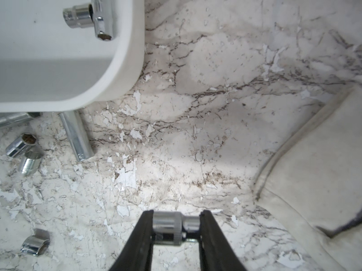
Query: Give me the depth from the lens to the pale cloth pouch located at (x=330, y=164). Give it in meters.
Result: Around 0.146 m.
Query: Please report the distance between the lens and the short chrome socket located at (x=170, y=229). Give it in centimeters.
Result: Roughly 8.0 cm from the viewpoint.
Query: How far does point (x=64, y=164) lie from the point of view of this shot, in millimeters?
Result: I'd say 163 mm.
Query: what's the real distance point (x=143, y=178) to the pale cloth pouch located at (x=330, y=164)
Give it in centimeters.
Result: Around 17.7 cm.
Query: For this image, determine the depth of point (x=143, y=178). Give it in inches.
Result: It's about 6.3 in away.
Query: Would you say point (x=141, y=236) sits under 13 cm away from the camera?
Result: yes
